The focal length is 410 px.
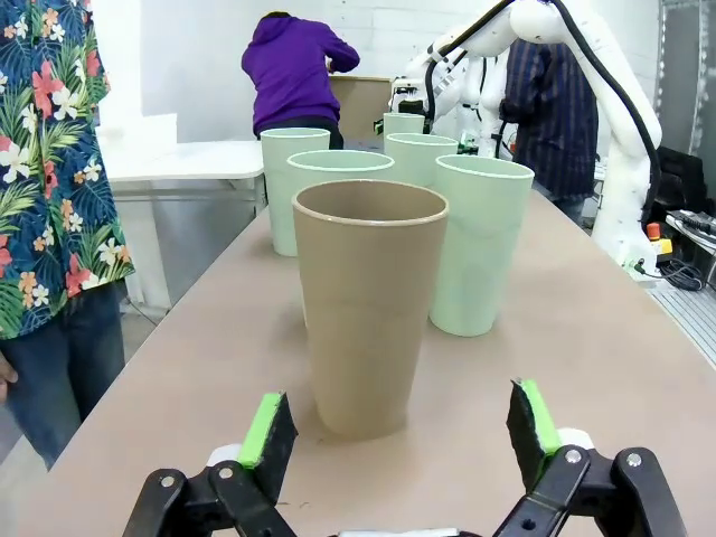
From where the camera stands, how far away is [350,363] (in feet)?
0.758

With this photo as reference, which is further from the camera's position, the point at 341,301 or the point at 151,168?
the point at 151,168

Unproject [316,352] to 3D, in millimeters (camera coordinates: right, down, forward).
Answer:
(-26, 47, 244)

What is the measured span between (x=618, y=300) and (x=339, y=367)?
1.355 ft

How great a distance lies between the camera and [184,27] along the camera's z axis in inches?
68.75

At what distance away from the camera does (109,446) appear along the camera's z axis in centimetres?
23.6

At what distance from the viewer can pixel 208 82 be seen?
2145mm

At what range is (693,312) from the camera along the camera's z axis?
0.698 metres

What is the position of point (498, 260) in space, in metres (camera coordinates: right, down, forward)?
(0.122, -0.014, 0.342)

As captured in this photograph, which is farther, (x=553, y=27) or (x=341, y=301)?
(x=553, y=27)

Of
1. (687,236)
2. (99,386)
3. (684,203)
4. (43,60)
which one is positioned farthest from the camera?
(684,203)

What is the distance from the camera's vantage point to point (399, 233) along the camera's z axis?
0.623 feet

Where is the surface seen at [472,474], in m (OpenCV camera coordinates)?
(0.075, 0.131, 0.238)

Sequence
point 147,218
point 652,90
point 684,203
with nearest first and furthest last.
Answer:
1. point 147,218
2. point 684,203
3. point 652,90

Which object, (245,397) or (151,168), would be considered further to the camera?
(151,168)

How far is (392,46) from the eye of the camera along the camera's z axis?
10.175ft

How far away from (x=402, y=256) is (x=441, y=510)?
6.10 inches

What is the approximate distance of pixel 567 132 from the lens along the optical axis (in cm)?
125.5

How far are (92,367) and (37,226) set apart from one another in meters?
0.329

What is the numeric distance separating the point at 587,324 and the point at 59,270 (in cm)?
68.4

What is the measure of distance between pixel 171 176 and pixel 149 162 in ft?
0.812

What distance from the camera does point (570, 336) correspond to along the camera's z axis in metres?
0.384

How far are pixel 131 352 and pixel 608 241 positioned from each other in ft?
6.395
